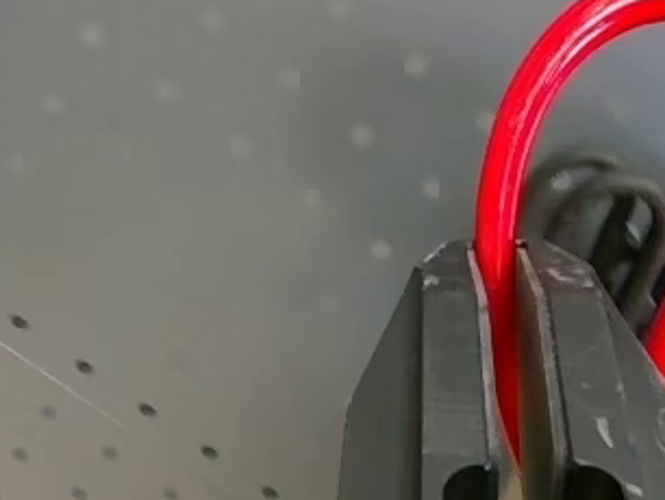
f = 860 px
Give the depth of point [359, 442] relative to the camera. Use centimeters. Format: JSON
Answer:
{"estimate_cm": 8.4}
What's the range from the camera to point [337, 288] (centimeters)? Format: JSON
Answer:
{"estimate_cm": 25.4}
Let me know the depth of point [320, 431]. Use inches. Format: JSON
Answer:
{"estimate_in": 10.9}
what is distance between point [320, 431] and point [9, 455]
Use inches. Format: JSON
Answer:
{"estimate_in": 4.3}
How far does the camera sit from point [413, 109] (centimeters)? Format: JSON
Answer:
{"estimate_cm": 22.6}
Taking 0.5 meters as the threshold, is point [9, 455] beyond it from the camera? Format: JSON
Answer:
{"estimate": false}
